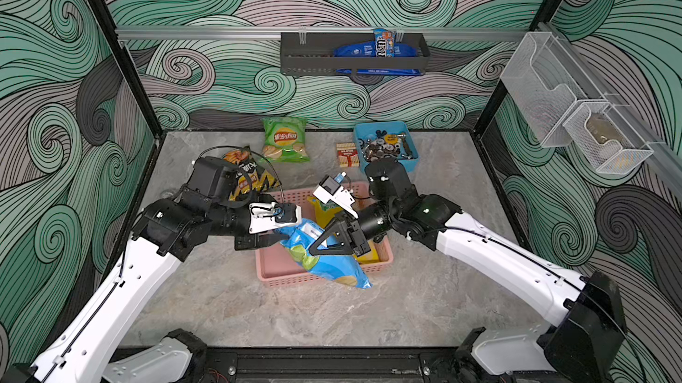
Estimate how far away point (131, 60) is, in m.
1.049
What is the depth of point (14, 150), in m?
0.658
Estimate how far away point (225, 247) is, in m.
0.945
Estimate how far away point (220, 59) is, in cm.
105.7
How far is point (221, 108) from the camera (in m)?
1.245
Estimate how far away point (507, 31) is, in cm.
97.2
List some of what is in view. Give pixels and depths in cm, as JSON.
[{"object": "small snack packet on shelf", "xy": [384, 38], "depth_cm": 92.4}, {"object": "red playing card box", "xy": [348, 157], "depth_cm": 113.5}, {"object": "blue packet on shelf", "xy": [361, 49], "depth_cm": 94.9}]
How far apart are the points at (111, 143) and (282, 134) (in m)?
0.513
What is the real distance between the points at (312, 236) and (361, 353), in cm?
35.4
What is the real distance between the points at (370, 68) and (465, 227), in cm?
52.7
